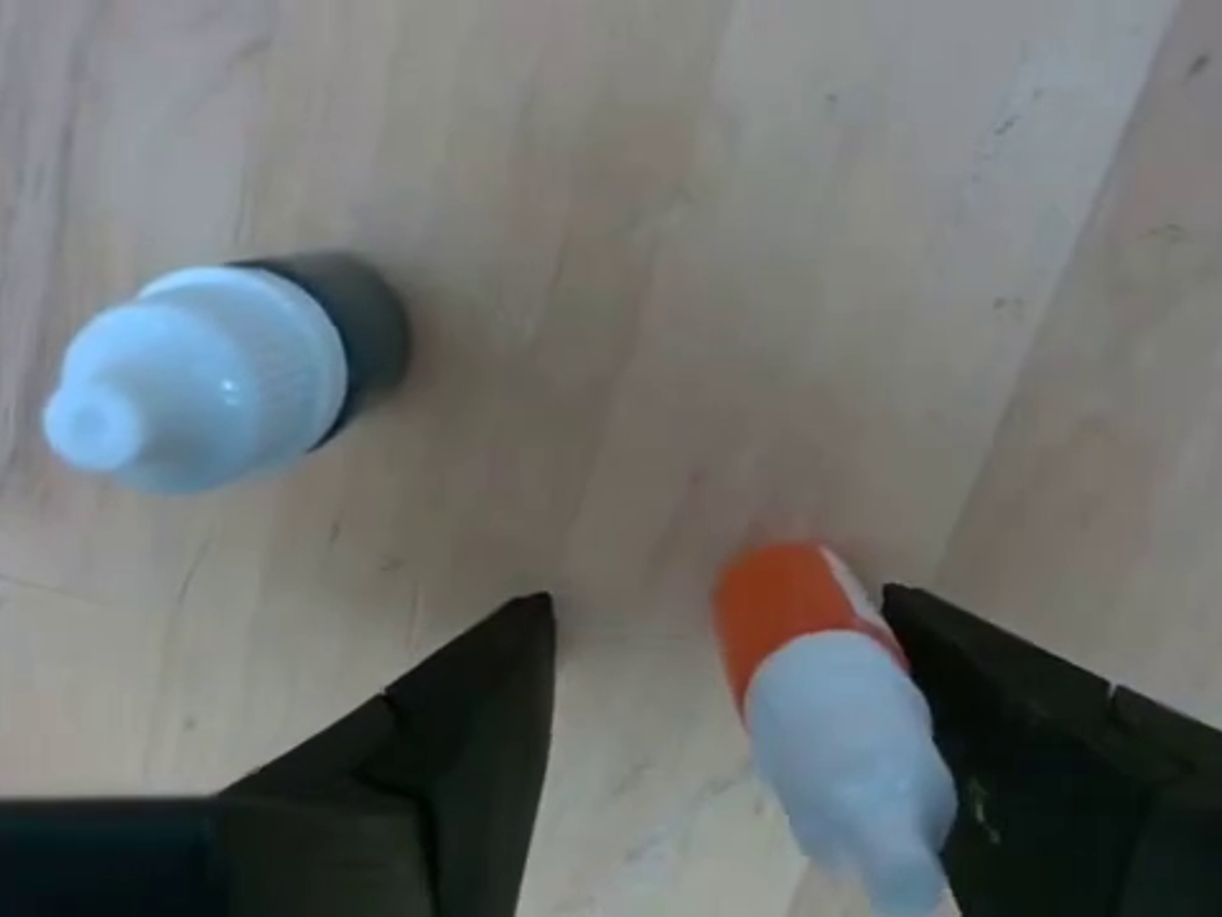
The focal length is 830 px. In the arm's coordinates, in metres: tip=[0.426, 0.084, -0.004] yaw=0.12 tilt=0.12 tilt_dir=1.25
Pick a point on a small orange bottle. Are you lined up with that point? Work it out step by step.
Small orange bottle: pixel (793, 635)
Where the gripper would land: (709, 611)
Offset right in the image ≈ 0.004 m
Offset up in the image ≈ 0.010 m (as if seen from straight overhead; perspective puts the point's pixel below the landing spot)
Image right, in the arm's axes = (cos(yaw), sin(yaw)) = (cos(0.12), sin(0.12)) = (0.993, 0.120)
Image up, in the arm's axes = (-sin(yaw), cos(yaw)) = (-0.120, 0.993)
Move = offset right × image right + offset up × image up = 0.004 × (0.993, 0.120) + 0.010 × (-0.120, 0.993) = (0.003, 0.010) m
Target = tip + move = (0.426, 0.084) + (0.003, 0.010) = (0.429, 0.094) m
Length of the move = √(0.003² + 0.010²) = 0.010 m
Lined up (within 0.02 m)? 0.010 < 0.02, so yes
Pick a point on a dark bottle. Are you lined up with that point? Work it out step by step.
Dark bottle: pixel (230, 383)
Where the gripper would land: (709, 611)
Offset right in the image ≈ -0.042 m
Offset up in the image ≈ 0.037 m
Image right, in the arm's axes = (cos(yaw), sin(yaw)) = (cos(0.12), sin(0.12)) = (0.993, 0.120)
Image up, in the arm's axes = (-sin(yaw), cos(yaw)) = (-0.120, 0.993)
Move = offset right × image right + offset up × image up = -0.042 × (0.993, 0.120) + 0.037 × (-0.120, 0.993) = (-0.046, 0.032) m
Target = tip + move = (0.426, 0.084) + (-0.046, 0.032) = (0.380, 0.116) m
Length of the move = √((-0.046)² + 0.032²) = 0.056 m
Lined up (within 0.02 m)? 0.056 ≥ 0.02, so no
